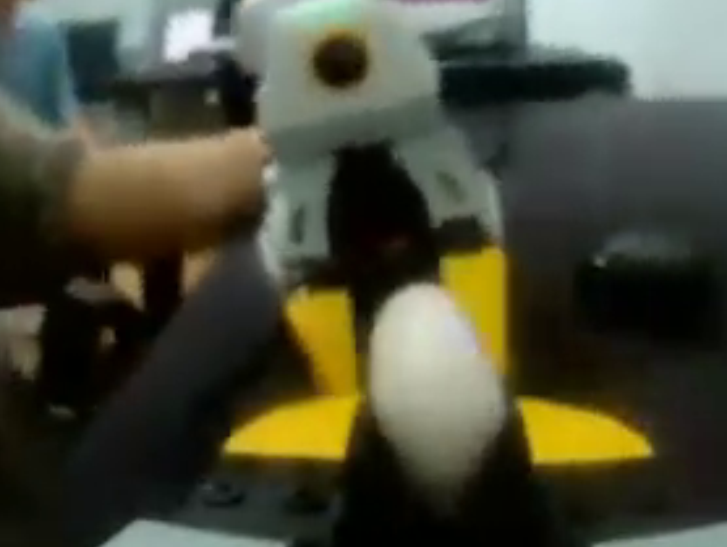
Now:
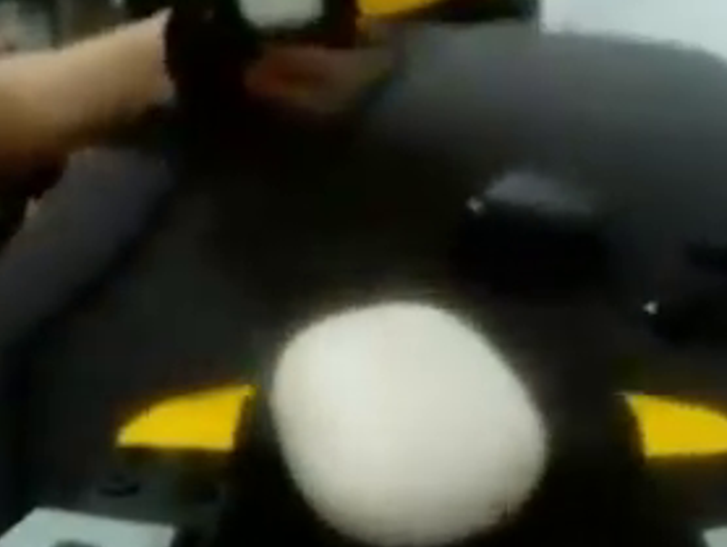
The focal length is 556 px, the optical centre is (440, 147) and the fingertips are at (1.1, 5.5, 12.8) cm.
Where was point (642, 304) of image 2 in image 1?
out of view
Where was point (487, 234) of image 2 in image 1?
[601, 285]
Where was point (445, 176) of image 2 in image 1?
[563, 238]
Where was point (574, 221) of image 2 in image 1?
[682, 267]
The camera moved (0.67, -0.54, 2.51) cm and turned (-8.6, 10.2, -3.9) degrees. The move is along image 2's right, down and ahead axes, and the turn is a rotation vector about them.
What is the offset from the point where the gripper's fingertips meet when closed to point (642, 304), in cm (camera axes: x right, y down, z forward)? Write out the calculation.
Same point in image 1: out of view, so can't triangulate
Estimated depth ~ 17.2 cm
Right of the camera ~ 6.8 cm
Down from the camera ~ 5.3 cm
From the fingertips = (right, down, depth) - fingertips = (6.8, 5.3, 17.2) - (1.1, 5.5, 12.8) = (5.7, -0.2, 4.4) cm
Between the fingers? no
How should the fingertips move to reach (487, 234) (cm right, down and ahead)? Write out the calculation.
Same point in image 1: (601, 285)
Lens distortion: too large to triangulate
Estimated depth ~ 19.2 cm
Right of the camera = (x - centre x) * depth / focal length = (487 - 440) * 19.2 / 556 = 1.6 cm
Down from the camera = (y - centre y) * depth / focal length = (234 - 147) * 19.2 / 556 = 3.0 cm
From the fingertips = (right, down, depth) - fingertips = (1.6, 3.0, 19.2) - (1.1, 5.5, 12.8) = (0.5, -2.5, 6.4) cm
Between the fingers? no
